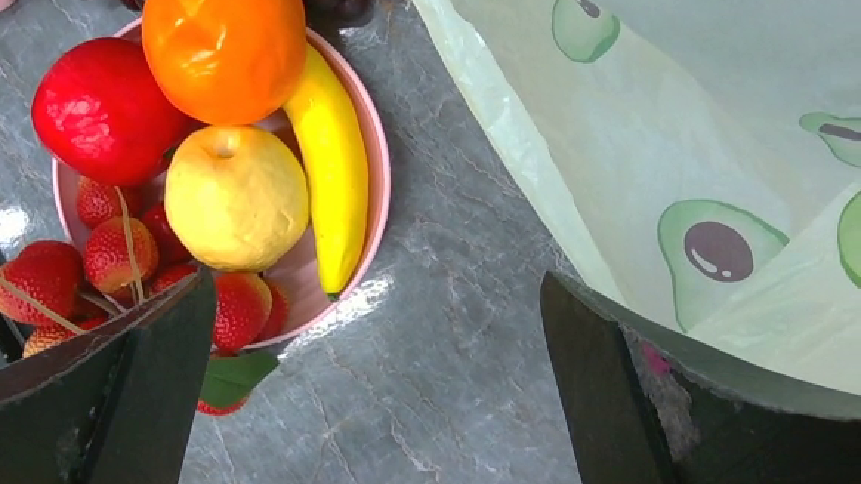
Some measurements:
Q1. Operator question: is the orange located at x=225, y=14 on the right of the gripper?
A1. No.

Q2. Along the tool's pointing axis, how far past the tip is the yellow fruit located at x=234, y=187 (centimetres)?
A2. 10.8

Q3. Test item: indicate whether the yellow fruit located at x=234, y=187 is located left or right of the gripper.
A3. left

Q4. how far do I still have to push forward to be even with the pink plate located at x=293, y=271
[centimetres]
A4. 11.6

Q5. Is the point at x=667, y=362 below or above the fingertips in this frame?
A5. Below.

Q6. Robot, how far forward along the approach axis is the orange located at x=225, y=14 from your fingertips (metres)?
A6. 0.144

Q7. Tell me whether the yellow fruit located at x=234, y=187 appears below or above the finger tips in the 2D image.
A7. Above.

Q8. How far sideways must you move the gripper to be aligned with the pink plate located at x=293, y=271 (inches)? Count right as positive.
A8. -2.1

